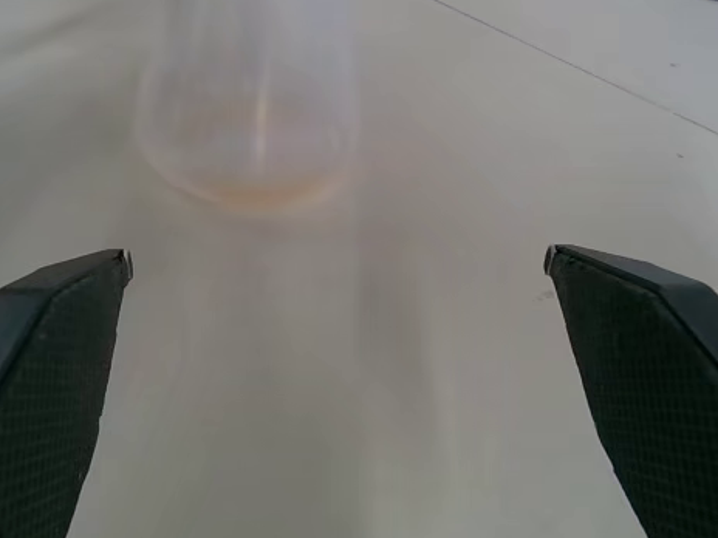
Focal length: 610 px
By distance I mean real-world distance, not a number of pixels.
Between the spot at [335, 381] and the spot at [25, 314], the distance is 12.5 centimeters.
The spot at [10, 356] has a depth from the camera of 6.2 centimeters.
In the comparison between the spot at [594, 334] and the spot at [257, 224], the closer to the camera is the spot at [594, 334].
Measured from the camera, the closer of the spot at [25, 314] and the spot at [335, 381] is the spot at [25, 314].
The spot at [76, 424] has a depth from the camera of 7.5 centimeters.
